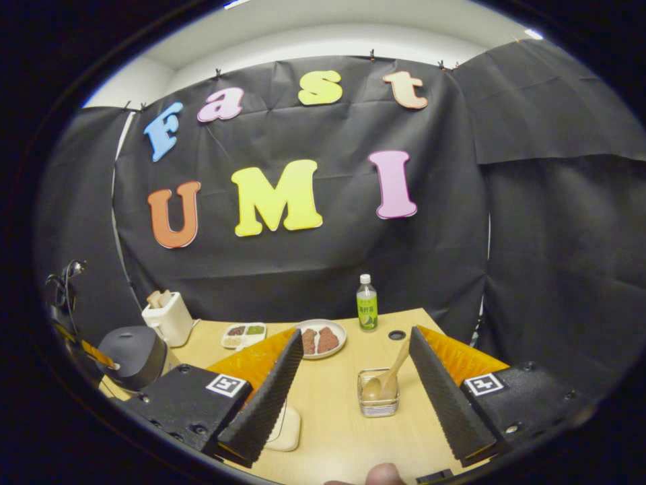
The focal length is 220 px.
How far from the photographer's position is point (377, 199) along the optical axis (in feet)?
2.666

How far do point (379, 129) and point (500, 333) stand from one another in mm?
1194

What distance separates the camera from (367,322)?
2.019 ft

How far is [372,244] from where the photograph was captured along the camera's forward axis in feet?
2.709

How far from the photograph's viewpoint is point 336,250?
2.738 feet

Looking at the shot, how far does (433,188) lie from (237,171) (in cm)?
83.3

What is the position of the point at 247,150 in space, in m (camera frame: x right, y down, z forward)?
(-0.333, -0.437, 0.800)

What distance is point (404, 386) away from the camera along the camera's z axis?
14.03 inches

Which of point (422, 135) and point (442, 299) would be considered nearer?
point (422, 135)

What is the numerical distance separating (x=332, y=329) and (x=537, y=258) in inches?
32.44

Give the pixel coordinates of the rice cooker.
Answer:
(132, 356)

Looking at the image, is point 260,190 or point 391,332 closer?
point 391,332

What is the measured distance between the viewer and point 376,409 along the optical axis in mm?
259

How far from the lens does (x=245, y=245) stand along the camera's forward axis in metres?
0.843

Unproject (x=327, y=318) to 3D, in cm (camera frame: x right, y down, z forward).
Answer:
(1.2, 36.2, 86.0)

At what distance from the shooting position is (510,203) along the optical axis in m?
0.625

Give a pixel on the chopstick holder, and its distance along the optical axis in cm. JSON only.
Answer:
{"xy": [378, 401], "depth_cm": 26.8}

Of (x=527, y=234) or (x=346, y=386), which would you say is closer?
(x=346, y=386)

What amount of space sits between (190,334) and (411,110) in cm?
145.2
